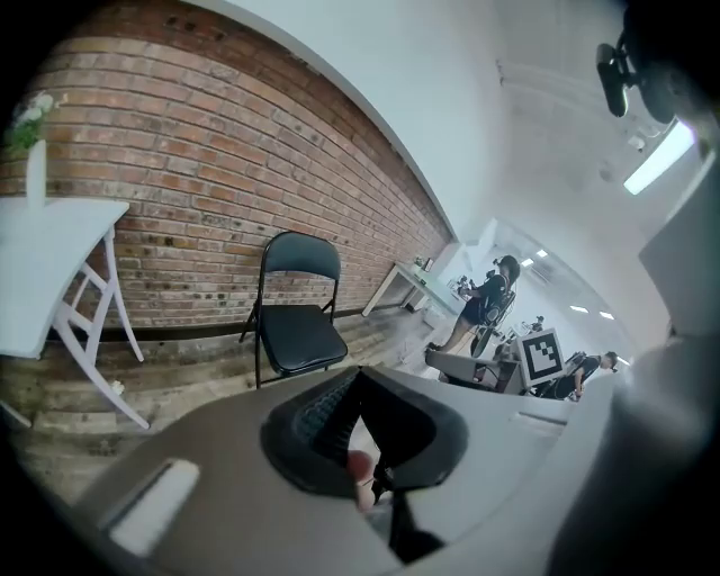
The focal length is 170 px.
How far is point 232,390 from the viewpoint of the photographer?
68.3 centimetres

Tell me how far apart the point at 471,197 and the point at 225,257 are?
2.357 m

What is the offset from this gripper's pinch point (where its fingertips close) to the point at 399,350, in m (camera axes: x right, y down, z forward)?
(0.434, 0.687, 1.753)

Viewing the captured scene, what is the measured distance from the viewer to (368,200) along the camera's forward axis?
1.011 m

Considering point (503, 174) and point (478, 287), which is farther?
point (503, 174)

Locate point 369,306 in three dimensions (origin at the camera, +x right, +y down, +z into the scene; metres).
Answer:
(0.095, 0.240, 1.980)

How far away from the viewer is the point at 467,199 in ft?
5.321

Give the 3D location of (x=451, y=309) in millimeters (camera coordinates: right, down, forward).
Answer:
(813, 215, 1424)

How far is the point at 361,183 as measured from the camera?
2.933ft

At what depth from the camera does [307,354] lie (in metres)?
0.690

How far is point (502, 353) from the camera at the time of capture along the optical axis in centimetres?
19.4

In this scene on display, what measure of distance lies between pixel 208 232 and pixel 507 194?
359.9cm

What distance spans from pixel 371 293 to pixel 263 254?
1.350 metres

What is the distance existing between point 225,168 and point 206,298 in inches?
25.22

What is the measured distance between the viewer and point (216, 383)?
25.90 inches

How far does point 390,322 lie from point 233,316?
1.862 meters

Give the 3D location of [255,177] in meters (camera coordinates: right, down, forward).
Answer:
(-0.421, -0.436, 0.548)

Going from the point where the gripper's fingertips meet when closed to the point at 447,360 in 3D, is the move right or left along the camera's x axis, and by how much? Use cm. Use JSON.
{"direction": "right", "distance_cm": 11.3}

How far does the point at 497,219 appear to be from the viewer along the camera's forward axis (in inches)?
86.73

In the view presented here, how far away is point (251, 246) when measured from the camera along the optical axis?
2.383 ft

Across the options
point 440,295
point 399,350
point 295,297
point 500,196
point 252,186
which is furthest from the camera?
point 500,196

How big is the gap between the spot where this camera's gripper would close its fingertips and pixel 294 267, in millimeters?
745

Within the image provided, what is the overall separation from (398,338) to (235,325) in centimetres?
176.0

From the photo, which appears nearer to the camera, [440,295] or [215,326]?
[215,326]

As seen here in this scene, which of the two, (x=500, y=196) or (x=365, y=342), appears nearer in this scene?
(x=365, y=342)

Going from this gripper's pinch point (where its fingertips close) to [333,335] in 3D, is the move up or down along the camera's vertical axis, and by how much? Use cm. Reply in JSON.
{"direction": "down", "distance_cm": 21.4}

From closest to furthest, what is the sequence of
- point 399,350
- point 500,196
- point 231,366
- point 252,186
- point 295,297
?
1. point 252,186
2. point 231,366
3. point 295,297
4. point 399,350
5. point 500,196
